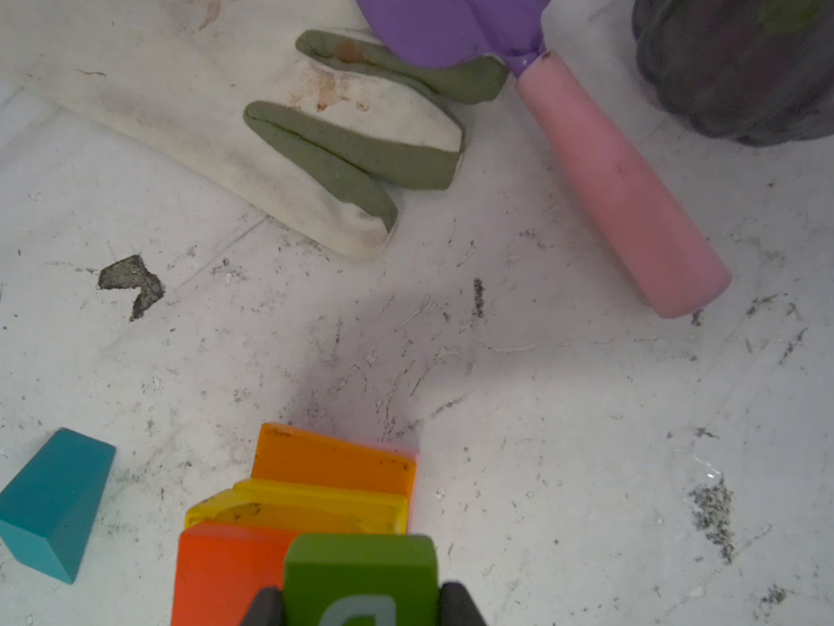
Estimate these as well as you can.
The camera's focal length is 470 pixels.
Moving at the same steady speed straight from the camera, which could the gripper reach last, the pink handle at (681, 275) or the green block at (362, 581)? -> the pink handle
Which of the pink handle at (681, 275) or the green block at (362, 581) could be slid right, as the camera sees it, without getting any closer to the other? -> the pink handle
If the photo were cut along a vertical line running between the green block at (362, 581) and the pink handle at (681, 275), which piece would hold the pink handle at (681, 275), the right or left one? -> right
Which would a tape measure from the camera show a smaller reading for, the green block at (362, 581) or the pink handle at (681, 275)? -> the green block
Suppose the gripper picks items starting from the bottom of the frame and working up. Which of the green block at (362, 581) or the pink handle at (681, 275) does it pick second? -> the pink handle
